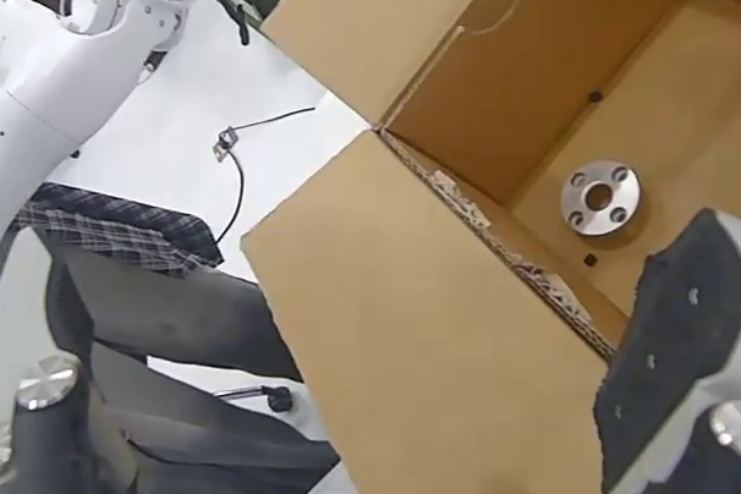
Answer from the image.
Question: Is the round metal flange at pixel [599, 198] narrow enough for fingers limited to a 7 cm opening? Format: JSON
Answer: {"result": true}

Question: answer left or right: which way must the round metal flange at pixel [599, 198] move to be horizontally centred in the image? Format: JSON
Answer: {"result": "left"}

